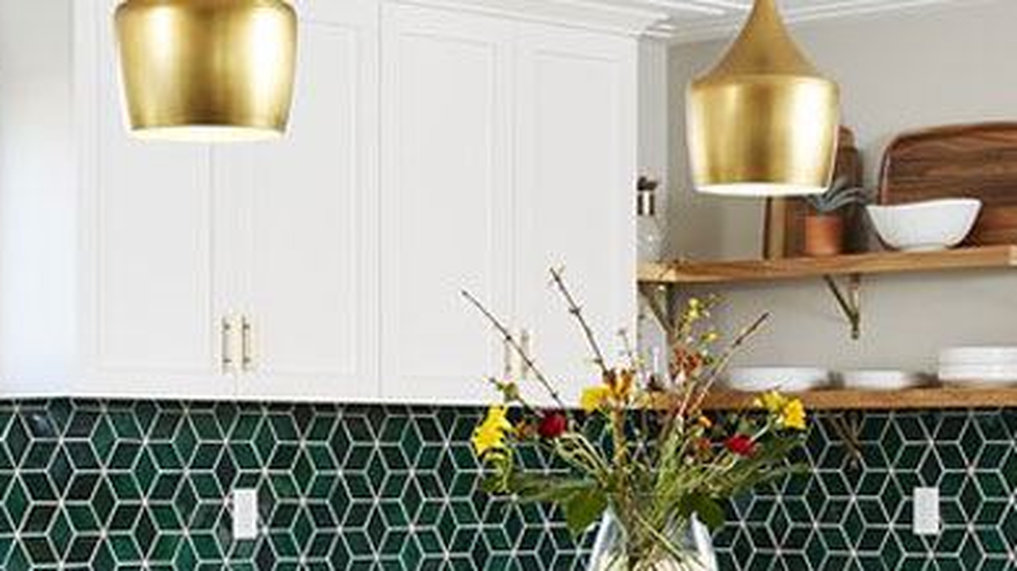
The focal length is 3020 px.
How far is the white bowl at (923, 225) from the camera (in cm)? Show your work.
Edges: (867, 215), (982, 205)
Physical size ~ 27.0 cm
Size in pixels = sqrt((982 - 867)**2 + (215 - 205)**2) = 115 px
Distance from the camera = focal length * physical size / size in pixels = 3020 * 27.0 / 115 = 709.0 cm
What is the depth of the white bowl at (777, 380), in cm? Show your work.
Edges: (722, 379), (831, 379)
Physical size ~ 26.1 cm
Size in pixels = 831 - 722 = 109 px
Distance from the camera = focal length * physical size / size in pixels = 3020 * 26.1 / 109 = 723.1 cm
